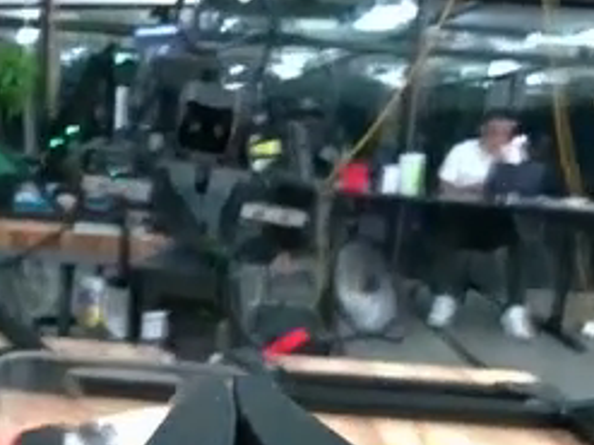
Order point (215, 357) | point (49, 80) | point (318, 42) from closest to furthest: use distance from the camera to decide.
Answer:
point (215, 357), point (49, 80), point (318, 42)

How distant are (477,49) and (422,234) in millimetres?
1093

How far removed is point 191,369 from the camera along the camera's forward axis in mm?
728

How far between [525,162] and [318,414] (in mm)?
4109

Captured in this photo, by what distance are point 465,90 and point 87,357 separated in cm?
424.9

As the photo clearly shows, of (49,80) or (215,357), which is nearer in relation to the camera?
(215,357)

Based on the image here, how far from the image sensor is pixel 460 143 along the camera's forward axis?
4.765 m

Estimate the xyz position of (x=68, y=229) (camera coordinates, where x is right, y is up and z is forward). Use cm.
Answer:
(-50.8, -1.5, 169.2)

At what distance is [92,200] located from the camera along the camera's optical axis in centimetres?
60.2

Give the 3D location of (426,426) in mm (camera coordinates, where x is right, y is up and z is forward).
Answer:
(117, -189, 736)

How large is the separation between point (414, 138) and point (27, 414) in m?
4.225

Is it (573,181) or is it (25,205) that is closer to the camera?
(25,205)

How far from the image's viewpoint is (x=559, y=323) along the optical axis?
4935 millimetres

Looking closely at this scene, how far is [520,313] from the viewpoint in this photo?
15.750 ft

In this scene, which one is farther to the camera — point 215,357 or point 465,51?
point 465,51

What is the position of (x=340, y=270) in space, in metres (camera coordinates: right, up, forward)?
(0.207, -0.250, 4.085)

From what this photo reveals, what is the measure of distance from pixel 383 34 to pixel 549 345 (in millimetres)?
1981

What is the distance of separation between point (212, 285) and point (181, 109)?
7.32 inches

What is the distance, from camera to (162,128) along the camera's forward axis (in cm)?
62.1

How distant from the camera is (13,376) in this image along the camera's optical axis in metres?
0.703

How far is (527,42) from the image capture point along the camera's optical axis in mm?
4807

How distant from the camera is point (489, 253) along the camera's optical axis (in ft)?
15.982

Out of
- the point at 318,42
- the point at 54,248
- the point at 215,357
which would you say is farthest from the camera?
the point at 318,42
